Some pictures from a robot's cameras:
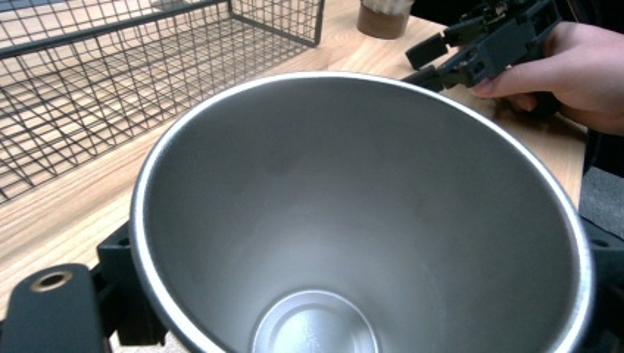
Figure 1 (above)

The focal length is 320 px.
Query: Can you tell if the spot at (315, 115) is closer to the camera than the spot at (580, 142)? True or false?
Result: true
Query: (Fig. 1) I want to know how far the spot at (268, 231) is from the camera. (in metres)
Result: 0.109 meters
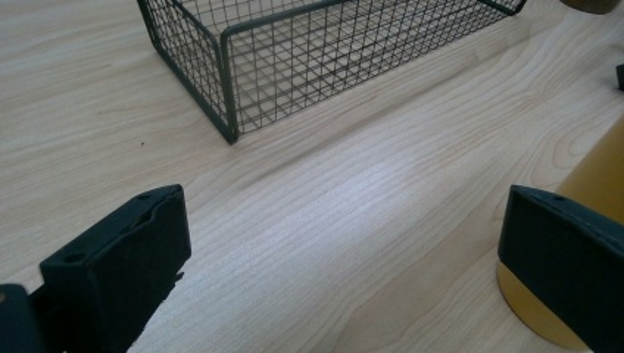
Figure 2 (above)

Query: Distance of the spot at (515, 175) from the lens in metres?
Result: 0.219 meters
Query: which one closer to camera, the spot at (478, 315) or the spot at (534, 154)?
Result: the spot at (478, 315)
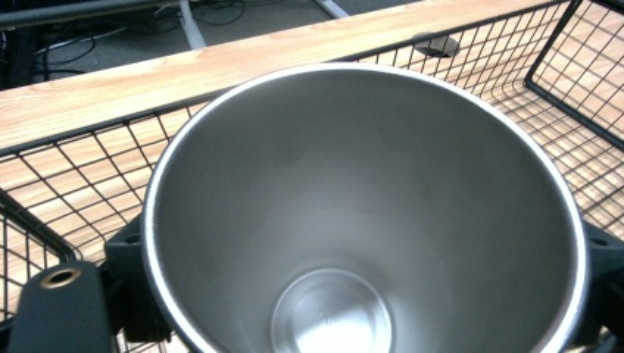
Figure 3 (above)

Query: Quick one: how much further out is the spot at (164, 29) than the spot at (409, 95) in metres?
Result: 1.491 meters
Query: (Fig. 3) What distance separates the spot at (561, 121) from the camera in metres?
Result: 0.252 meters
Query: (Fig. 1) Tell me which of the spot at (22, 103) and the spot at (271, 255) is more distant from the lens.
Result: the spot at (22, 103)
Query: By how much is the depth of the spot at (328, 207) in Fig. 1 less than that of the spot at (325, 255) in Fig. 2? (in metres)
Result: 0.063 meters
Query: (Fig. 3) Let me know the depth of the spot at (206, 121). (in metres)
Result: 0.072 meters
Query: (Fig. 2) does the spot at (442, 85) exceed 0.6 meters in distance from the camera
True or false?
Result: false
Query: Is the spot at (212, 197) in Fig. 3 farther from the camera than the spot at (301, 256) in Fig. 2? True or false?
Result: false
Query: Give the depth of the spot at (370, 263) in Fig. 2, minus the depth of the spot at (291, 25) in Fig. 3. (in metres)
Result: -1.429 meters
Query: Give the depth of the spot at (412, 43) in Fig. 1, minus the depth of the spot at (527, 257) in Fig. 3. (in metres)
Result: 0.357 meters
